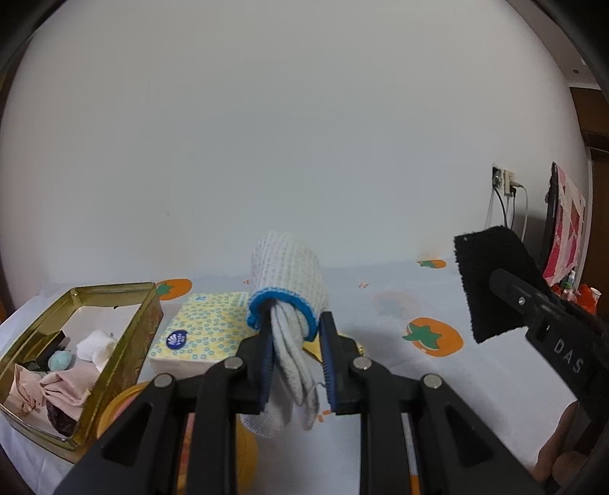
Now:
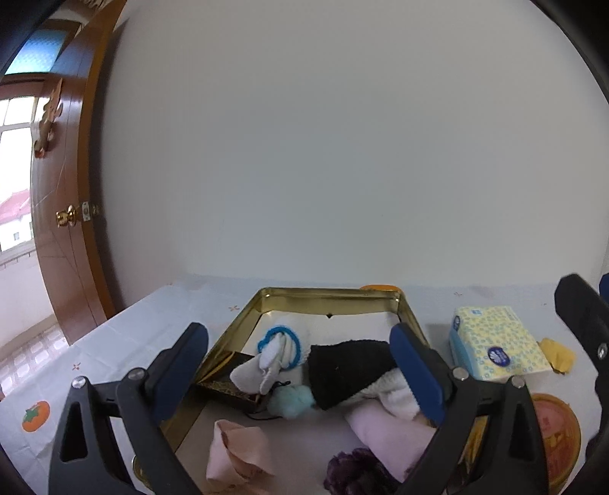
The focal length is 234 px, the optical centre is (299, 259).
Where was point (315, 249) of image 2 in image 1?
[125, 252]
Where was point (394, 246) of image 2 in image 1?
[184, 242]
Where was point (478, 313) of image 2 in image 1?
[201, 299]
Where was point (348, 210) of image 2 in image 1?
[142, 215]
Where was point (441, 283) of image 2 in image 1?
[238, 272]
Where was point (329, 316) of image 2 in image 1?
[115, 307]
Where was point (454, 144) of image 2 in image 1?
[236, 136]
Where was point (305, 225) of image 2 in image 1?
[115, 233]
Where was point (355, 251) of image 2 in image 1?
[153, 250]
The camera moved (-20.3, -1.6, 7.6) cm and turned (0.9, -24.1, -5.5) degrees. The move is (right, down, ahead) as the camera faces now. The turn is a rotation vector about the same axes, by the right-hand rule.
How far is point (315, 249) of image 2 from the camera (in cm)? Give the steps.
Same point in image 1: (125, 252)
Lens distortion: too large to triangulate
Depth by eye ≈ 43.7 cm
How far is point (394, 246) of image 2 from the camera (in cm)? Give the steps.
Same point in image 1: (184, 242)
Lens distortion: too large to triangulate
Depth by eye ≈ 39.7 cm
